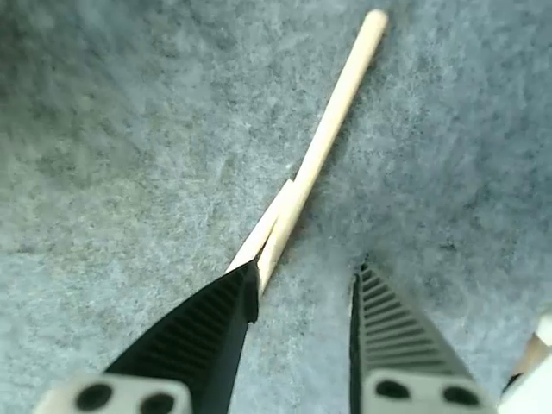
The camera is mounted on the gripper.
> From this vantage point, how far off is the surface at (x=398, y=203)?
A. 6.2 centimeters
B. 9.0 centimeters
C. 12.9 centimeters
C
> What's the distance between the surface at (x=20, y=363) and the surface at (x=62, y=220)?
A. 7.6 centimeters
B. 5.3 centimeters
A
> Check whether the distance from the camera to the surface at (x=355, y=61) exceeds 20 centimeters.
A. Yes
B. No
B
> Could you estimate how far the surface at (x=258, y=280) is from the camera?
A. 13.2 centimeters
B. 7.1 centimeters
A
